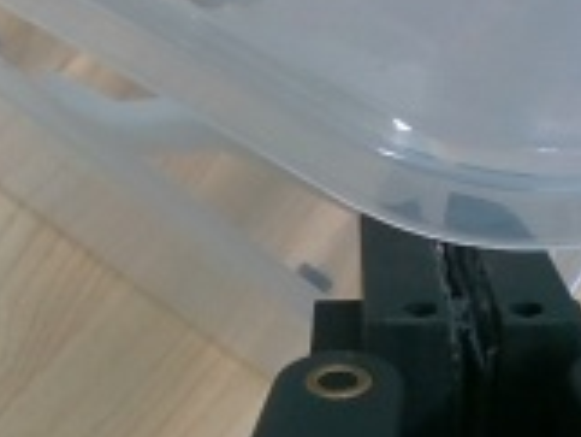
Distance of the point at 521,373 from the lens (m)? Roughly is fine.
About 0.08 meters.
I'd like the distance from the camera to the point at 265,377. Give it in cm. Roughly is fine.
About 22 centimeters.
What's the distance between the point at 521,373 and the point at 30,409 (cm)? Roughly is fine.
About 16 centimeters.
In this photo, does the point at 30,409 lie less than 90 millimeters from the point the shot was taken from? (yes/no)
No.
